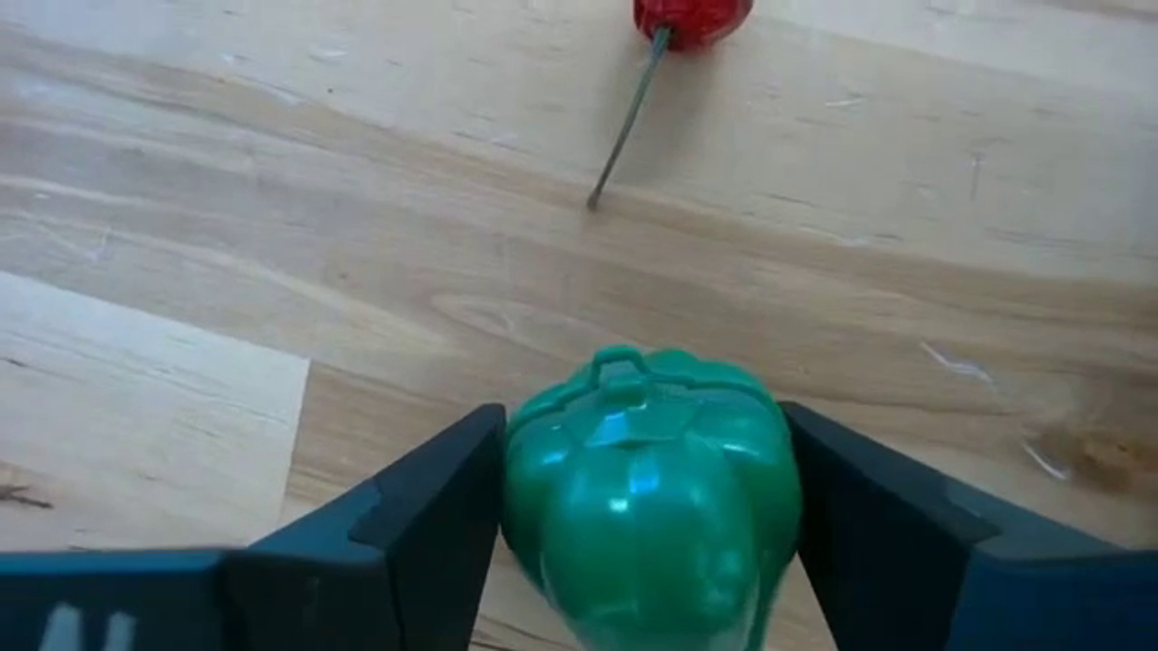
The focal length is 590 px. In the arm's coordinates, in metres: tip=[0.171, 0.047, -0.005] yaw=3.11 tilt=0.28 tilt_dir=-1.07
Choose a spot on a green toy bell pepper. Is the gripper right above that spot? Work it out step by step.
Green toy bell pepper: pixel (646, 489)
Spot straight below the gripper: (644, 430)
Gap right in the picture ≈ 0.002 m
Gap up in the picture ≈ 0.002 m
Picture right, in the arm's axes = (cos(yaw), sin(yaw)) = (cos(3.11), sin(3.11)) = (-1.000, 0.032)
Picture up, in the arm's axes = (-sin(yaw), cos(yaw)) = (-0.032, -1.000)
Move = gap right * picture right + gap up * picture up = 0.002 * (-1.000, 0.032) + 0.002 * (-0.032, -1.000) = (-0.002, -0.002) m
Target = tip + move = (0.171, 0.047) + (-0.002, -0.002) = (0.169, 0.045) m
Distance to move = sqrt((-0.002)^2 + (-0.002)^2) = 0.003 m
Lined up (within 0.02 m)? 0.003 < 0.02, so yes
